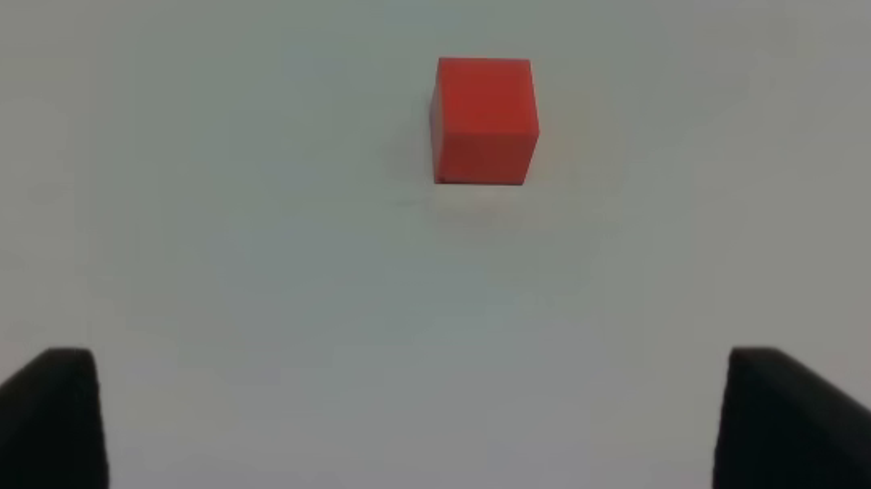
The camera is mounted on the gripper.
The gripper must shift which way to line up with the red cube, left or right?
Answer: right
Along the viewing direction, how far away is the red cube (centimetres)? Number only.
Answer: 37.3
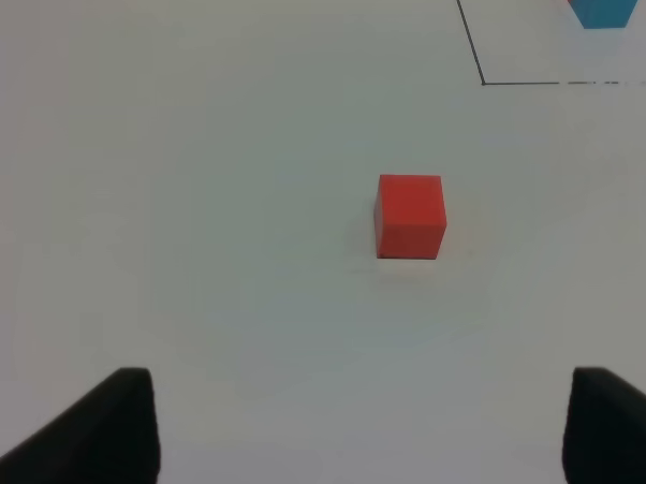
The gripper must shift which way to line up with the red cube, left or right?
Answer: right
Along the viewing direction, how far away is the red cube (centimetres)? Number only.
Answer: 37.3
